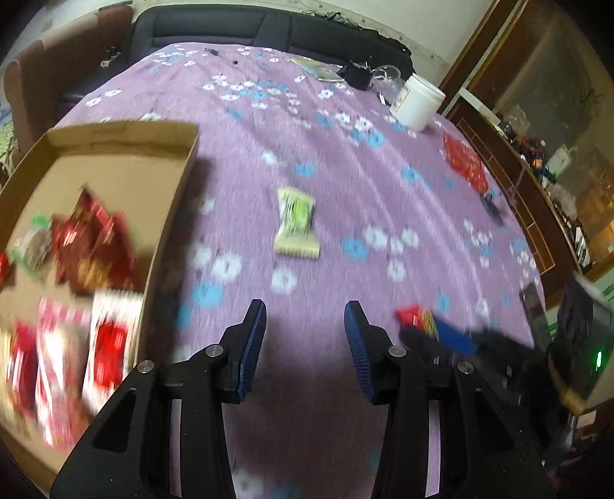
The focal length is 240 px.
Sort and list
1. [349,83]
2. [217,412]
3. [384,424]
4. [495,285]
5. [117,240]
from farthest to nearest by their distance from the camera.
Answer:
[349,83] > [495,285] > [384,424] > [117,240] > [217,412]

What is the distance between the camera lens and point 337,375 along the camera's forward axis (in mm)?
143

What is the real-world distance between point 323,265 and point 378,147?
204mm

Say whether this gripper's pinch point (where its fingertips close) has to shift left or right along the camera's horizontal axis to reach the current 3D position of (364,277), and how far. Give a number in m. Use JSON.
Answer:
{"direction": "right", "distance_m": 0.050}

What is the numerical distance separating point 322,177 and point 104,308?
21.9 centimetres

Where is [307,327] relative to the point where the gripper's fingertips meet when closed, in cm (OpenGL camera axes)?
(0.2, -1.6, -2.4)

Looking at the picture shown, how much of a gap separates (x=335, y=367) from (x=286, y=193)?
135 mm

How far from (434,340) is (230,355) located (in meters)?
0.14

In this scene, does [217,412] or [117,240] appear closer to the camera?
[217,412]

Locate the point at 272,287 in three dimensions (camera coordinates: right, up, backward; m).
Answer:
(-0.022, -0.025, -0.161)

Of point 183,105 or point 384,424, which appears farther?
point 183,105

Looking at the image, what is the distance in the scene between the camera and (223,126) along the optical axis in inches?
8.86

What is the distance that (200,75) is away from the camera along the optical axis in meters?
0.29

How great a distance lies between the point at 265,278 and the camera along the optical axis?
16.3cm

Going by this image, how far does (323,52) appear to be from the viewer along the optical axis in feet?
3.32

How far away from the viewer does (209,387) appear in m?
0.06

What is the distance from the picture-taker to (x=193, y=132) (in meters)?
0.17

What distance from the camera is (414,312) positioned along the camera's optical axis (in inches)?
6.66

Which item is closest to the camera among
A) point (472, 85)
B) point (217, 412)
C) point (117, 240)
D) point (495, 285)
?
point (217, 412)

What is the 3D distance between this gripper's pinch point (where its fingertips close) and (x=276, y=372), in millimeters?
44

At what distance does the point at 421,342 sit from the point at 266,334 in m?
0.11

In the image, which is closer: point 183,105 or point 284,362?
point 284,362

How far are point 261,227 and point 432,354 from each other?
0.16 m

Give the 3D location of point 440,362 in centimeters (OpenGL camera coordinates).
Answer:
(9.1, -7.4, -12.7)

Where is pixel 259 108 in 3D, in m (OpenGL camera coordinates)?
(-0.058, 0.185, -0.263)

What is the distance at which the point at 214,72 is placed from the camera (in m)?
0.30

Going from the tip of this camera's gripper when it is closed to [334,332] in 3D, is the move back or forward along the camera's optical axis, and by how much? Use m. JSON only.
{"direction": "forward", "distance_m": 0.028}
